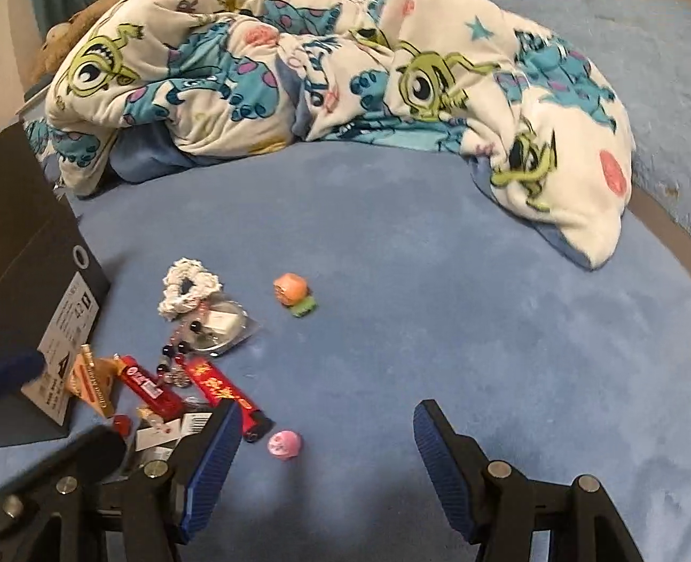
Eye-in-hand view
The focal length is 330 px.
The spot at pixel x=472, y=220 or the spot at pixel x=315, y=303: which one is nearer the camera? The spot at pixel x=315, y=303
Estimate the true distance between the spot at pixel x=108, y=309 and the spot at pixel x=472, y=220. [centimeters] 39.2 centimeters
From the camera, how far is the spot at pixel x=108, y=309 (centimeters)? 28.2 centimeters
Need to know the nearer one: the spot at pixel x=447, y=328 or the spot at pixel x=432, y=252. The spot at pixel x=447, y=328
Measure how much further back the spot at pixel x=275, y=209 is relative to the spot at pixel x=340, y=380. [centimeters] 18.6 centimeters
